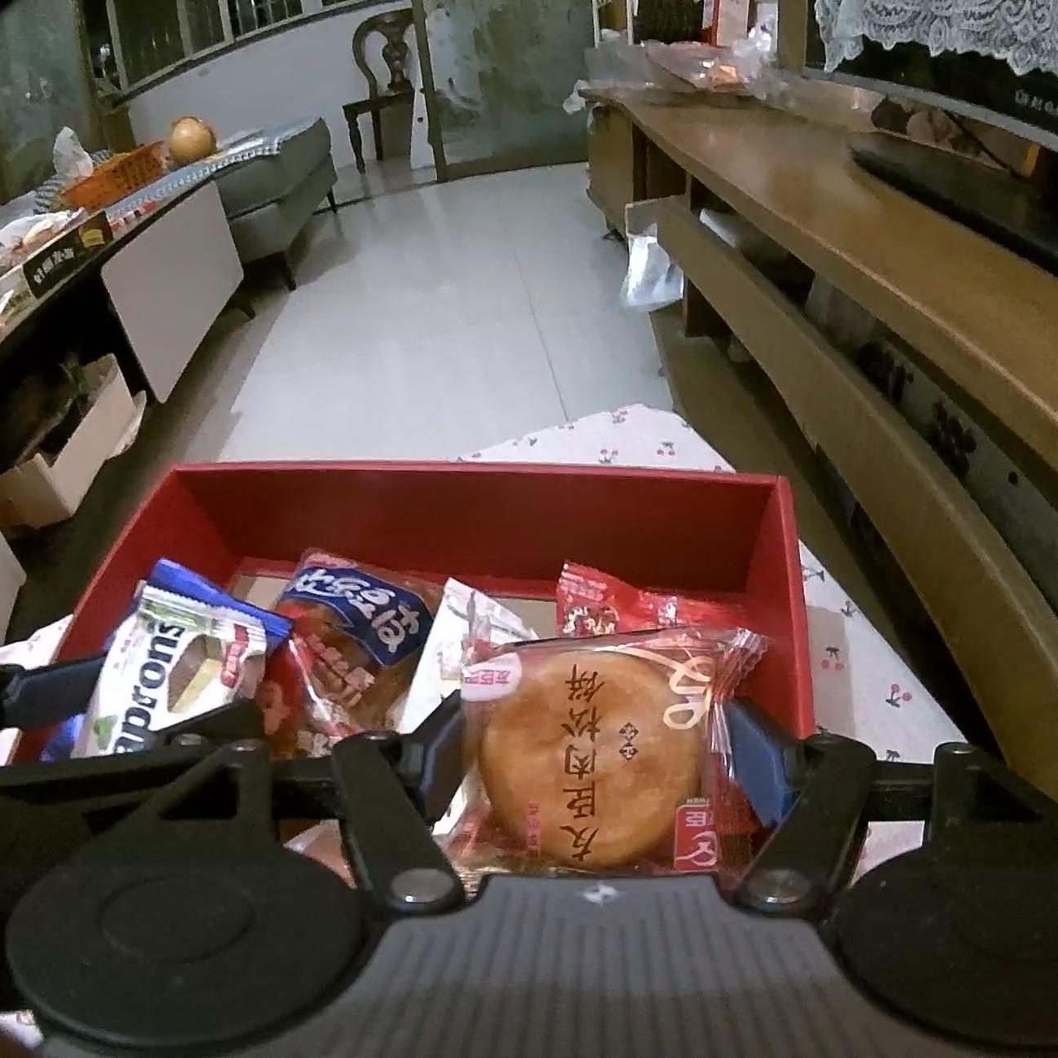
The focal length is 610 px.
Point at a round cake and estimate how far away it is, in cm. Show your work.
Location: (586, 773)
Opposite edges: (488, 723), (696, 791)
Span in pixels = √((696 − 488)² + (791 − 723)²) = 219 px
Real span ≈ 4.5 cm
Depth = focal length × real span / span in pixels = 610 × 4.5 / 219 = 12.5 cm
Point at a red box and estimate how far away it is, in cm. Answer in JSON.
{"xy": [500, 526], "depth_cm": 23.9}
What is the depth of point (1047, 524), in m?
0.221
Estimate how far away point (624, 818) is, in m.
0.114
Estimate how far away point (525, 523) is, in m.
0.237
